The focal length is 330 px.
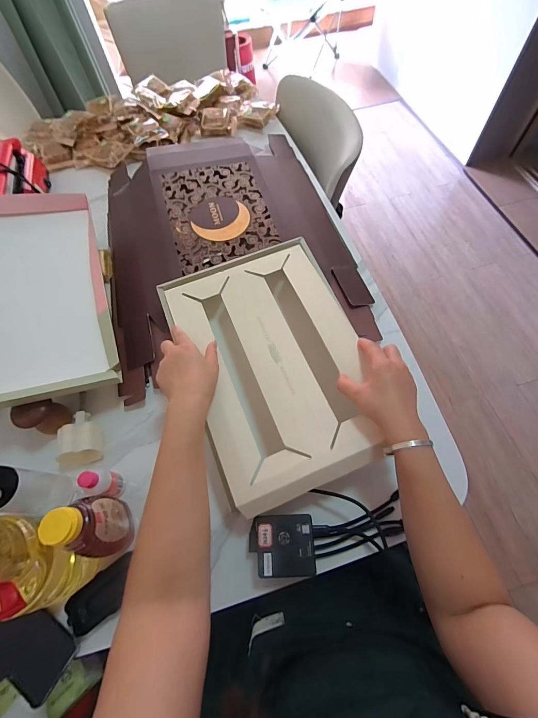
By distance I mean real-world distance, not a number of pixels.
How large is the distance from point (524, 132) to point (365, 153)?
0.790 meters

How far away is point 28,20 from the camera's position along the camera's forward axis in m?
1.208

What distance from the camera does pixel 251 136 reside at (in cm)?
89.6

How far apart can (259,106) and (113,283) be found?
70.6cm

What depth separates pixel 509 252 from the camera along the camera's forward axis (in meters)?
1.557

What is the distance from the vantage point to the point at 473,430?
1236 mm

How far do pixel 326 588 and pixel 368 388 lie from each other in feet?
0.935

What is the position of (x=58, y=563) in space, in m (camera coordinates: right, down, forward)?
(-0.263, 0.255, 0.407)

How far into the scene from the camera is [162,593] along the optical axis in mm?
311

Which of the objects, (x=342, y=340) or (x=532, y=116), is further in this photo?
(x=532, y=116)

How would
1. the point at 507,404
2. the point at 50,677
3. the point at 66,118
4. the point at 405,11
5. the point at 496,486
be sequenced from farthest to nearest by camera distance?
1. the point at 405,11
2. the point at 507,404
3. the point at 496,486
4. the point at 66,118
5. the point at 50,677

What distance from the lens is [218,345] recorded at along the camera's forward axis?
55.3cm

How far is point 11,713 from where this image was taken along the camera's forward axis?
19.04 inches

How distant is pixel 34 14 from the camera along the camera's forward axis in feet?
3.960

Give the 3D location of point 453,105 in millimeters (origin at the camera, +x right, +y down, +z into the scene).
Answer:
(1066, -1470, 1890)

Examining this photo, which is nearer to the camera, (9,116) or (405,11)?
(9,116)

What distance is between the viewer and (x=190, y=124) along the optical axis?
0.924 meters

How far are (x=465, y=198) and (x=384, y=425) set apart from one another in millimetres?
1898

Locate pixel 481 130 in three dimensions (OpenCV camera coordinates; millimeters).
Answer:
(1087, -1166, 1666)

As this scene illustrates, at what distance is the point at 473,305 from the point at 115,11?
5.958 feet

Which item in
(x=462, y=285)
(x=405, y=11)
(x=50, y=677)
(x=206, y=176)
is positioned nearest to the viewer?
(x=50, y=677)

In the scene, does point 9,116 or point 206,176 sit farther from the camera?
point 9,116

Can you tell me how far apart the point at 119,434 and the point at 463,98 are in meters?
2.391
